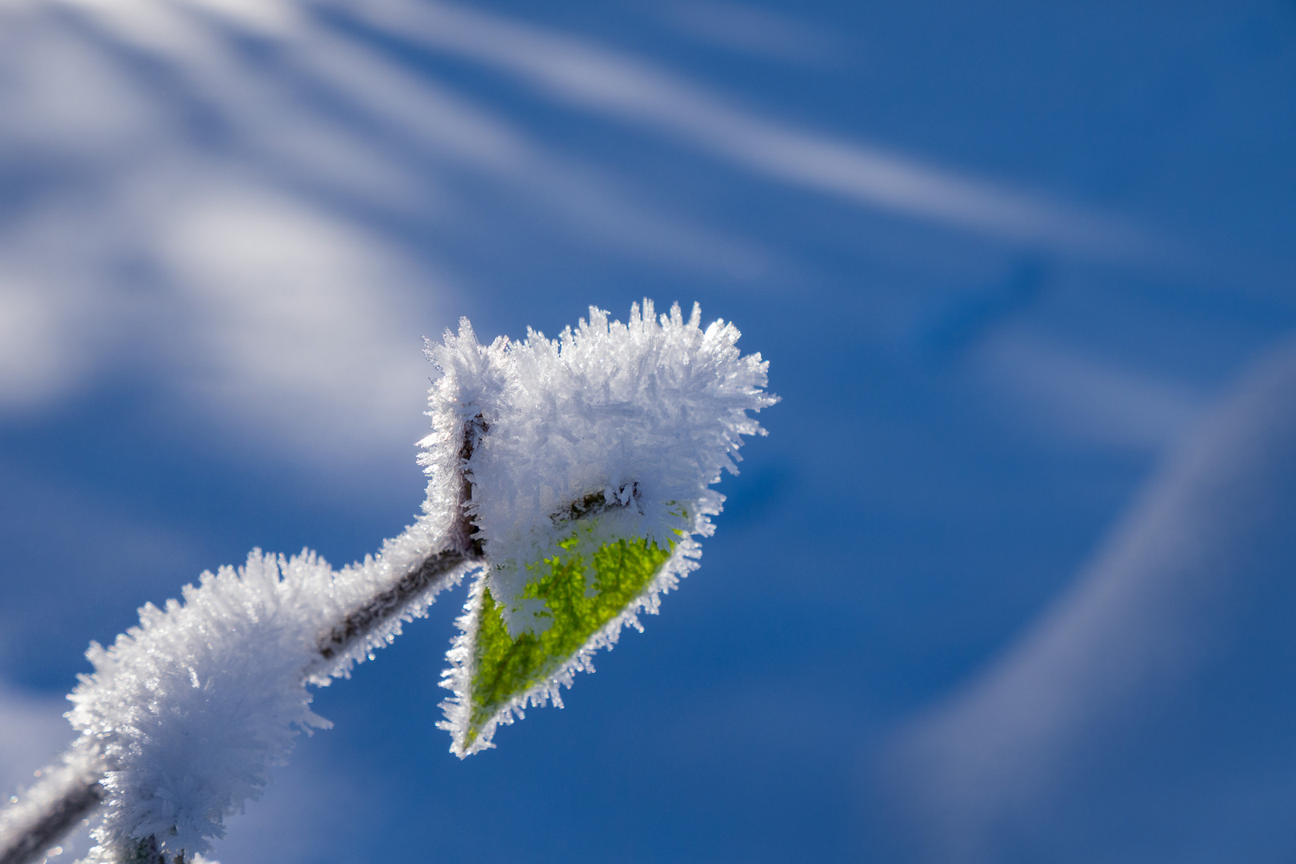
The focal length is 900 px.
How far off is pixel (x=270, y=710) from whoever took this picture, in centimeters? 4.8 cm
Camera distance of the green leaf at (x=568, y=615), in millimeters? 55 mm
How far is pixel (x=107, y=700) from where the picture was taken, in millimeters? 48 mm
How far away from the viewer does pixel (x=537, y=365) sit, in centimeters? 5.1 cm
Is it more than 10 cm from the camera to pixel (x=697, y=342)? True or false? false
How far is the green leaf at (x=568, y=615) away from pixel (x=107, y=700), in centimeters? 2.5 cm
